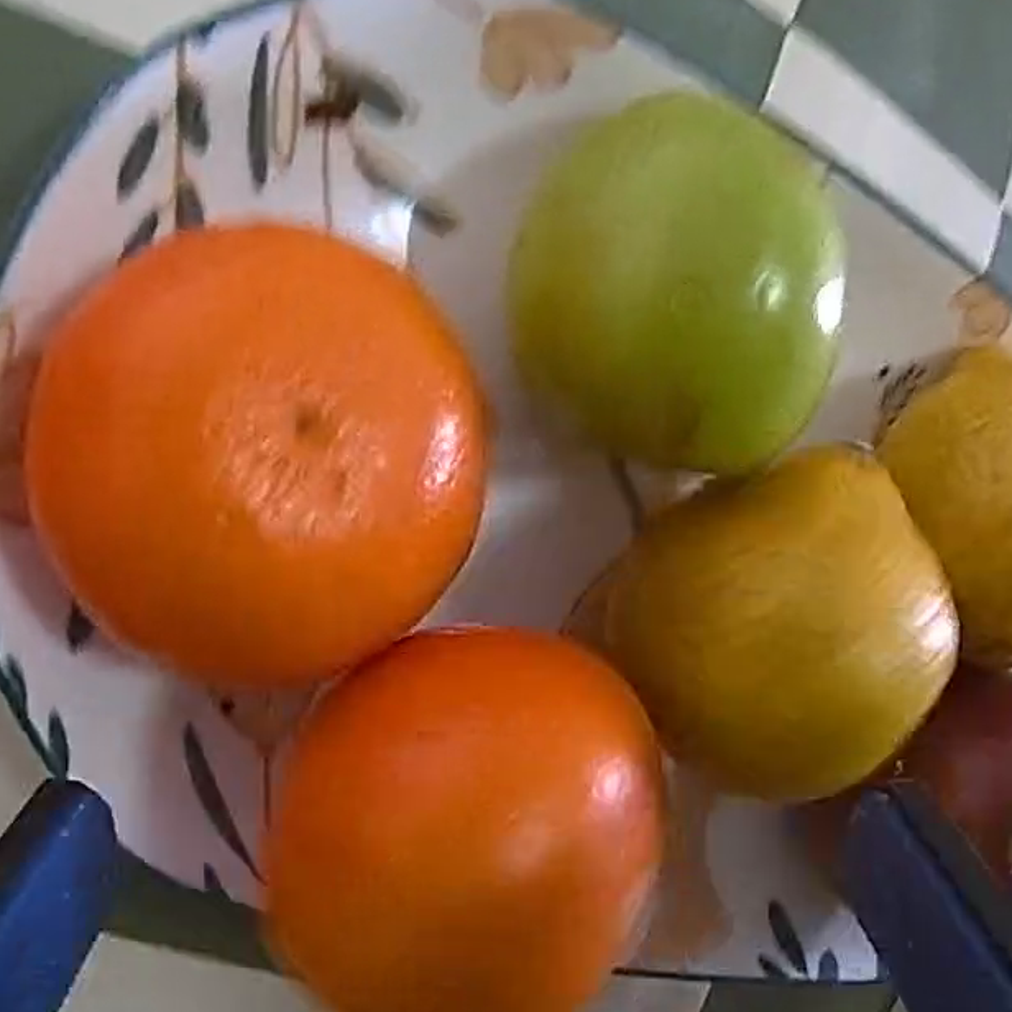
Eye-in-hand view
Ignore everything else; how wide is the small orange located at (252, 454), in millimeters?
59 millimeters
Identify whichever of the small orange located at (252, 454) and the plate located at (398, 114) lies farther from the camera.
The plate
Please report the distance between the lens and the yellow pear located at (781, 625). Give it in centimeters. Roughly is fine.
15 centimeters
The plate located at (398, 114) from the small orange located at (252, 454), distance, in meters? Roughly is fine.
0.07 meters
